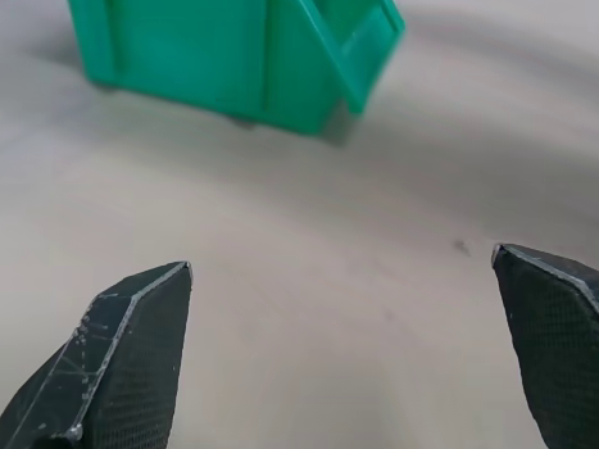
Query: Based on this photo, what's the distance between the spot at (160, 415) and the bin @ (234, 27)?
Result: approx 205 mm
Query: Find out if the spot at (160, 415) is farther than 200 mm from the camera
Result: No
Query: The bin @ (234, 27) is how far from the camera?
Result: 243 mm from the camera.
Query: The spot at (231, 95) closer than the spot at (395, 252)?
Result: No
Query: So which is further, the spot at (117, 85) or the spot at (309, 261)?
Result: The spot at (117, 85), I'd say.
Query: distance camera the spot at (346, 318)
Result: Around 178 mm.
